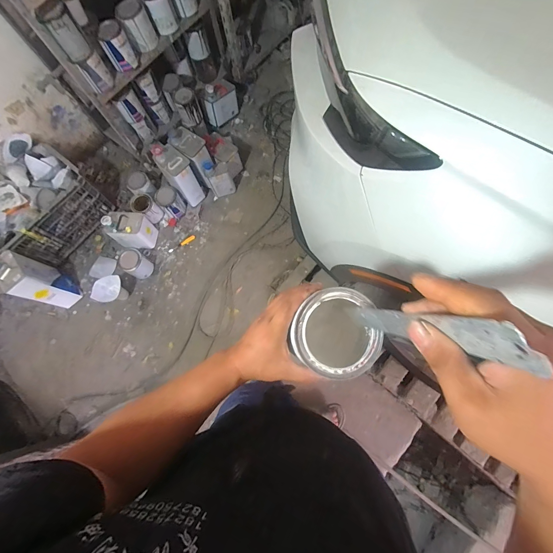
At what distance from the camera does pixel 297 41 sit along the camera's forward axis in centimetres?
77.0

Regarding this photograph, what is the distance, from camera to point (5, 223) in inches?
54.18

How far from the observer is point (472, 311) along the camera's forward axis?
166 millimetres

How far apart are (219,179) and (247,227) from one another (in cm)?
26.8

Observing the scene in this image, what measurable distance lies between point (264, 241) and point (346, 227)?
65.5 centimetres

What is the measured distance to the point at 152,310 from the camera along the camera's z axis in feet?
4.729

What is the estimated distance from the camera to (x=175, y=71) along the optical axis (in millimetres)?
1592

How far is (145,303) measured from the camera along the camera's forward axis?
1.454 m

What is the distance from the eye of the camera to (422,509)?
1.333 m

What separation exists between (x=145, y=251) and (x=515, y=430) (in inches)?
61.99

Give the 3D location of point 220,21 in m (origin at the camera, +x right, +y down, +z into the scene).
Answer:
(-0.278, -1.263, 1.506)

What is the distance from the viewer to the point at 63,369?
1.406m

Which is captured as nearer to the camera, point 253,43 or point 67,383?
point 67,383

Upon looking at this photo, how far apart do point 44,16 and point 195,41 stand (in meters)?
0.714

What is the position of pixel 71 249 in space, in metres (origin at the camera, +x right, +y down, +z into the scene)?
(-1.043, -0.139, 1.534)

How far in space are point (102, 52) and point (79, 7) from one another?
0.480 feet

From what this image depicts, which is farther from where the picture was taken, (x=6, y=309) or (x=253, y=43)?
(x=253, y=43)

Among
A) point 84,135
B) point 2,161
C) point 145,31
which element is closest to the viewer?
point 145,31

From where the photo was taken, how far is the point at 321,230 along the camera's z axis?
957mm

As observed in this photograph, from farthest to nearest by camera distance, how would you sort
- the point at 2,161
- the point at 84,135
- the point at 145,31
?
the point at 84,135 > the point at 2,161 > the point at 145,31

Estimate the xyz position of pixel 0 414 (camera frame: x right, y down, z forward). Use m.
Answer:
(-1.246, 0.623, 1.357)

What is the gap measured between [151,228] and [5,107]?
0.737 m

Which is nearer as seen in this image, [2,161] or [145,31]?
[145,31]
